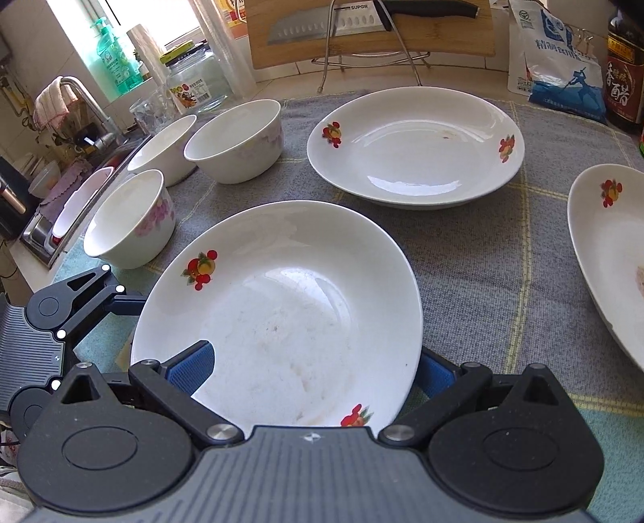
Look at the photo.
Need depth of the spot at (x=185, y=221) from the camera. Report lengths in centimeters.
Around 27.9 centimeters

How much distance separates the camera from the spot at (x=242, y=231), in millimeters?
Around 204 millimeters

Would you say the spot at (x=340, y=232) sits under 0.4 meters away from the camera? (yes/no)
Yes

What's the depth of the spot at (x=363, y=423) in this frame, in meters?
Around 0.116 meters

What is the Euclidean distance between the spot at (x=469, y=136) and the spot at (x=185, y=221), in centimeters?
Around 28.5 centimeters

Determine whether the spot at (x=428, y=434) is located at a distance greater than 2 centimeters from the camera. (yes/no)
Yes

